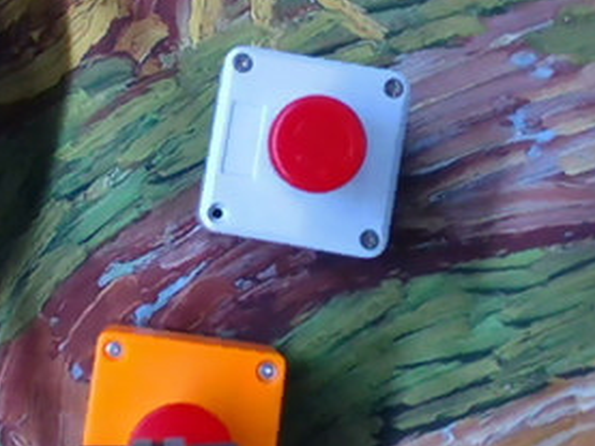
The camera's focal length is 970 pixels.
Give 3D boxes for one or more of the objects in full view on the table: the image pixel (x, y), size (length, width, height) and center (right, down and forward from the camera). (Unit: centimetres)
white box red button: [303, 151]; [7.0, 7.0, 9.5]; [0.0, -2.6, 38.2] cm

